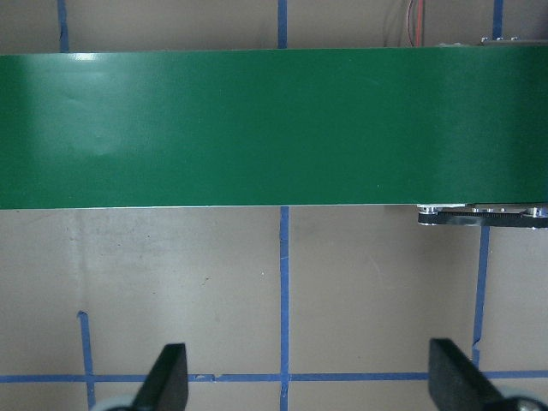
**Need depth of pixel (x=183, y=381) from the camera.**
About 14 cm.

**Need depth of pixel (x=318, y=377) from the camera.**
About 50 cm.

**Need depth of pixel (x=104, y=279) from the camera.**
About 48 cm.

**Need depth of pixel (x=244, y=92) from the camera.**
About 38 cm.

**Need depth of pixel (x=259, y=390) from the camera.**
About 50 cm.

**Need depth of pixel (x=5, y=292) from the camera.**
About 48 cm.

